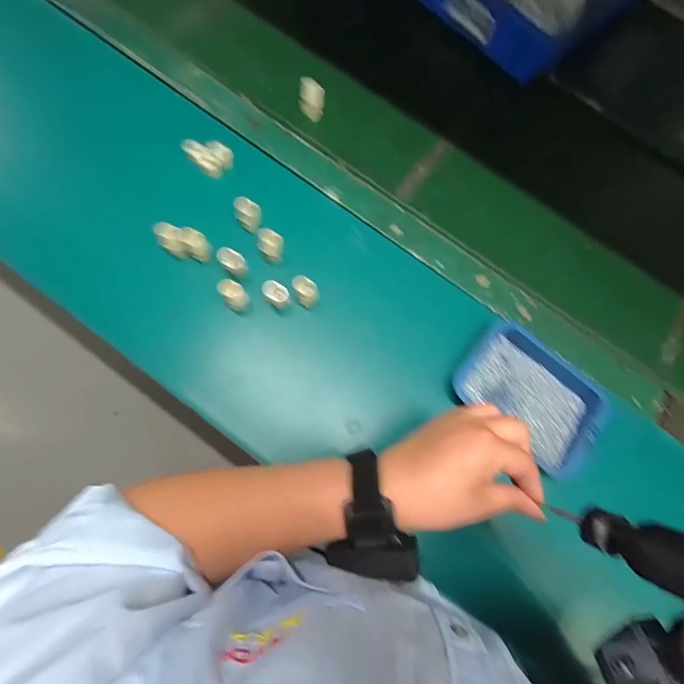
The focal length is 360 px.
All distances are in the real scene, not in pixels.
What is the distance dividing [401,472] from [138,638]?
6.57 inches

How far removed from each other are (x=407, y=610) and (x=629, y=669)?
119 millimetres

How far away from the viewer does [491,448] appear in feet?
0.816

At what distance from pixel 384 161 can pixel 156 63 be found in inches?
13.89

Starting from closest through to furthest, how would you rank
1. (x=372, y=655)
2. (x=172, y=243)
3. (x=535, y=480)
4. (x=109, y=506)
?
(x=372, y=655)
(x=109, y=506)
(x=535, y=480)
(x=172, y=243)

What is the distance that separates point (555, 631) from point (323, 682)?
0.320m

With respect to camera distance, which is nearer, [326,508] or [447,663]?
[447,663]

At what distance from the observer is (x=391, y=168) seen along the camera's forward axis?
0.515 m

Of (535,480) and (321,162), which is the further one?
(321,162)

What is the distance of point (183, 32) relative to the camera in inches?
19.92

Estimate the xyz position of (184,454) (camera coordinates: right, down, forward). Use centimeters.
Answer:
(-39.1, 28.0, 89.2)

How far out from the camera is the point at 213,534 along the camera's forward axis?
0.256m

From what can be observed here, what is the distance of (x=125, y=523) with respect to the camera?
23.1 cm

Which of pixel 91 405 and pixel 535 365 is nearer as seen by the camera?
pixel 535 365

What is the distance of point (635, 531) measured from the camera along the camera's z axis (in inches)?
8.39

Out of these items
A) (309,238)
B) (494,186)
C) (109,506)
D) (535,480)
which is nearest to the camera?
(109,506)

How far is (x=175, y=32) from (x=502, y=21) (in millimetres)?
476

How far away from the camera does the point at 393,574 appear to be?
0.270 meters

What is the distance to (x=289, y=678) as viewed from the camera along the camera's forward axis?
16.2cm

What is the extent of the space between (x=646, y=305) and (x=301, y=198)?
513 mm

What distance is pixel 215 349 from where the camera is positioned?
76.3cm

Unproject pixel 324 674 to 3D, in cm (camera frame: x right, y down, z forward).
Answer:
(-0.8, 15.6, 16.9)

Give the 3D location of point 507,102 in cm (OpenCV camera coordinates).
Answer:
(35.9, -52.0, 78.4)
